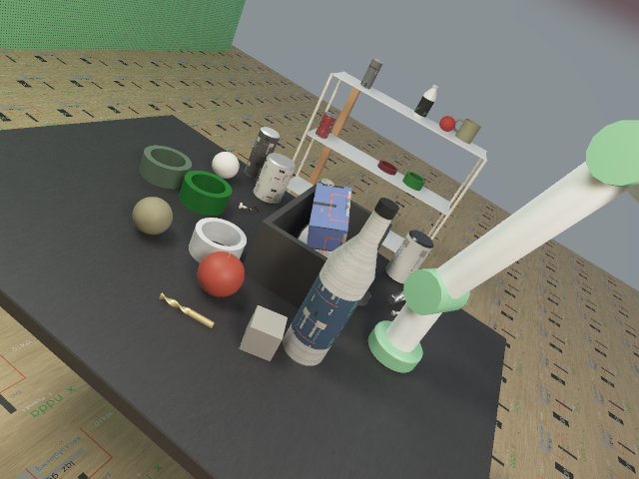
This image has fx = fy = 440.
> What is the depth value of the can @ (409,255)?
Approximately 1025 millimetres.
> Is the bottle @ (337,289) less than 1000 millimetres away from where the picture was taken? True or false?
True.
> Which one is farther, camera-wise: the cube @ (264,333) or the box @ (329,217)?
The box.
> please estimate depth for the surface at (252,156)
Approximately 1156 millimetres.
